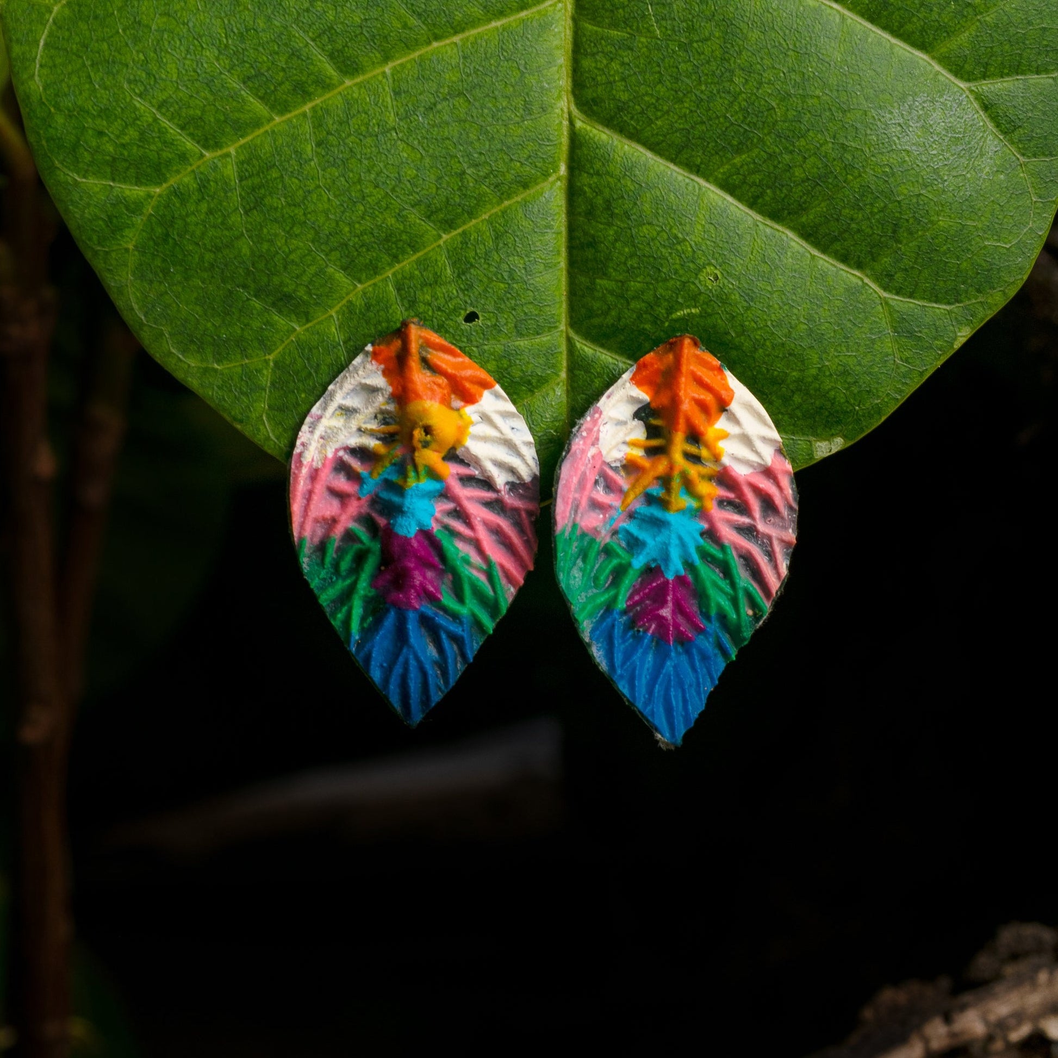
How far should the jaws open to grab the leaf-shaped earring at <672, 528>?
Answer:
Around 0.9 inches, I'd say.
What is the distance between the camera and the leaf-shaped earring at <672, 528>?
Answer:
Looks like 6.2 inches.
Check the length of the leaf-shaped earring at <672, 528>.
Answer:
1.5 inches, roughly.
